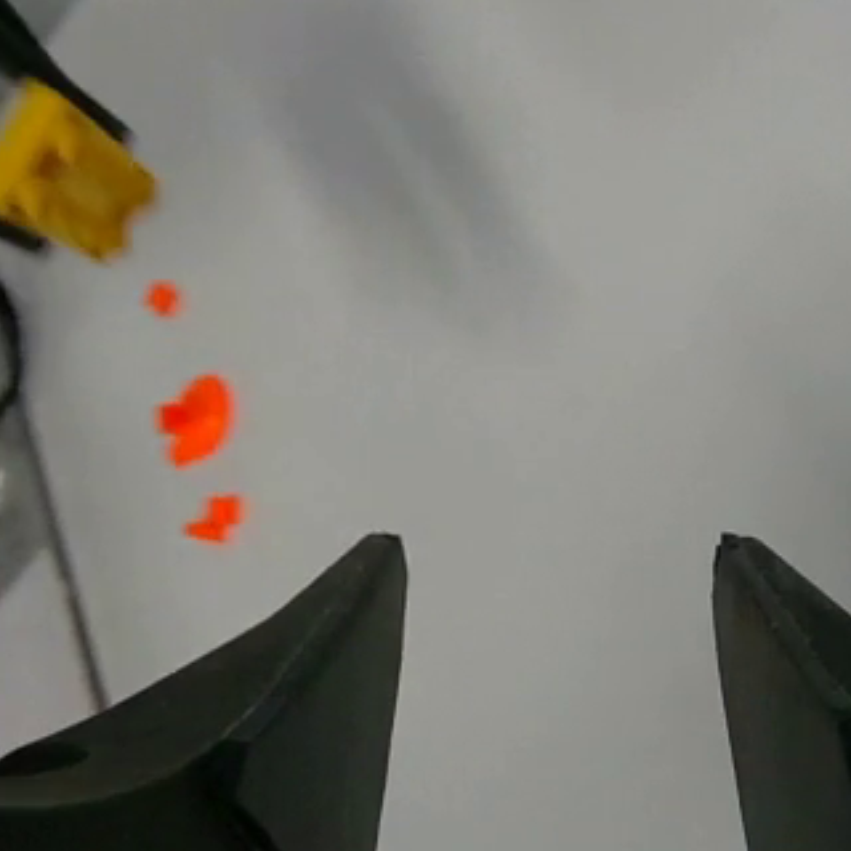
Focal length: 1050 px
State the distance between the gripper fingertips and the yellow lego at pixel <59, 176>. Measure in cm. Round it. Leave out the unit. -> 20
